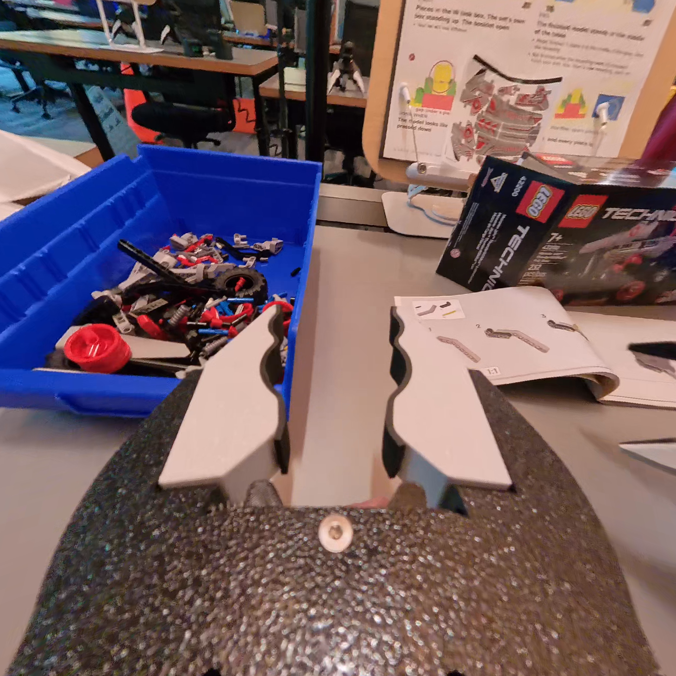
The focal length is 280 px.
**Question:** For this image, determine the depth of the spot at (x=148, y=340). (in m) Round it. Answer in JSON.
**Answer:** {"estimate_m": 0.22}

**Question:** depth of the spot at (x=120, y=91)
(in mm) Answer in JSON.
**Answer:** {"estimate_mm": 3656}

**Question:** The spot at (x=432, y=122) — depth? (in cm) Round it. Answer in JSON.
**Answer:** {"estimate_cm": 34}

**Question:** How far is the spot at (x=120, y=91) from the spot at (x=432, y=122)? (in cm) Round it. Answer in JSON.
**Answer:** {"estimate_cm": 529}

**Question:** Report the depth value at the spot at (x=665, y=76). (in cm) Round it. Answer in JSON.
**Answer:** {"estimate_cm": 32}

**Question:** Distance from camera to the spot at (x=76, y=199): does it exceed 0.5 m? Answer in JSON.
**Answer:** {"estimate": false}

